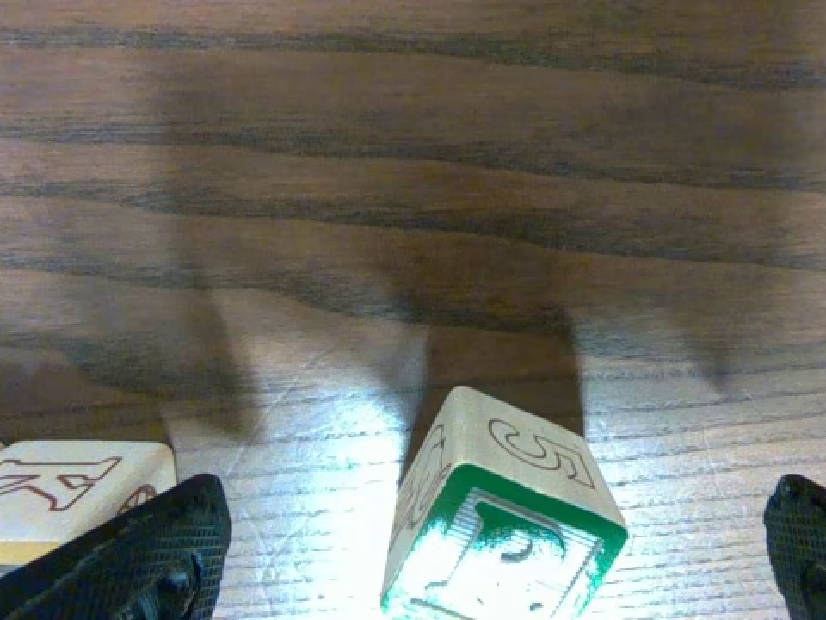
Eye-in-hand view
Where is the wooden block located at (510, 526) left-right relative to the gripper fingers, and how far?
0.4 cm to the right

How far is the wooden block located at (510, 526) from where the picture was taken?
approximately 8.3 cm

